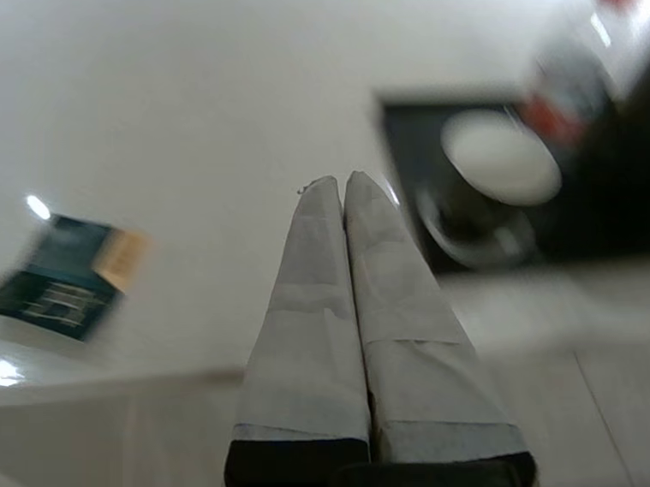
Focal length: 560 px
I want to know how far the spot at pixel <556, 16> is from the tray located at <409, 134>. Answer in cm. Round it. 37 cm
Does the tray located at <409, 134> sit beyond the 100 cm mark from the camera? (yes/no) no
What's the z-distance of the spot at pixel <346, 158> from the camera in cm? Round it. 61 cm
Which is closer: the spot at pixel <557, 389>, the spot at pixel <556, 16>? the spot at pixel <556, 16>
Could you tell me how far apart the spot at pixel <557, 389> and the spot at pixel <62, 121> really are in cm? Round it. 113 cm
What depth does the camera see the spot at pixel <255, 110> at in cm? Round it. 65 cm
